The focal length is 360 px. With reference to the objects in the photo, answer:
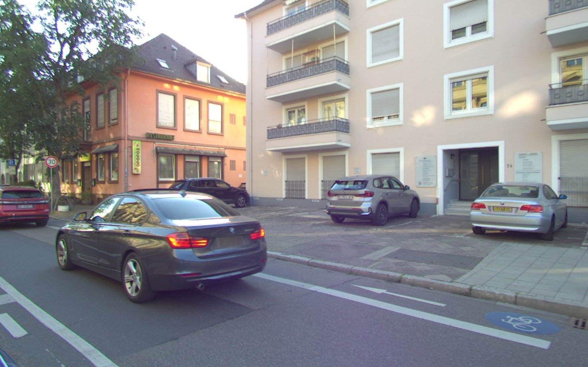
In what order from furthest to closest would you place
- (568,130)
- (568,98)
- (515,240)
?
(568,130), (568,98), (515,240)

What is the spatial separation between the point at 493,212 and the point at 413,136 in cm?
679

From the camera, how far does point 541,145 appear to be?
12163 mm

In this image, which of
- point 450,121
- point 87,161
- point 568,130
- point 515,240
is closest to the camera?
point 515,240

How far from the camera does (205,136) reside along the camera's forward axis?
2676cm

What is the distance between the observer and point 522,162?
12527 mm

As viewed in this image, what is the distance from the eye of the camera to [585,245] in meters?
7.85

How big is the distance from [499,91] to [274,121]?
11.1m

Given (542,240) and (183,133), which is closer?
(542,240)

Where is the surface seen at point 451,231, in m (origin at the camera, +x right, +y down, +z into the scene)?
(4.44, 1.30, 10.27)

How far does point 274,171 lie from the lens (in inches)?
796

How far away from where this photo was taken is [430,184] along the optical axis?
1458 centimetres

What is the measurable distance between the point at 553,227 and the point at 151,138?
858 inches

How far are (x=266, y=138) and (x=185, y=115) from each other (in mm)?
9489

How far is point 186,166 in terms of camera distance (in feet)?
87.6

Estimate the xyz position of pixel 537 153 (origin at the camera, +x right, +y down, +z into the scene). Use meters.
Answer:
(8.15, -0.97, 12.24)

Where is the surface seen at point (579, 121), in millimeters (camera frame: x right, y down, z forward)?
(8294, -1748, 10625)

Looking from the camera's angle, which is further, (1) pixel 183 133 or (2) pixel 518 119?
(1) pixel 183 133

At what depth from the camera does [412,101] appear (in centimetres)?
1503

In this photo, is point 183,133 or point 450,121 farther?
point 183,133

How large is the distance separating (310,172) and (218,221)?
46.3ft

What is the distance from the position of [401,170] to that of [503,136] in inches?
155

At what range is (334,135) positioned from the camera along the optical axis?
1616cm
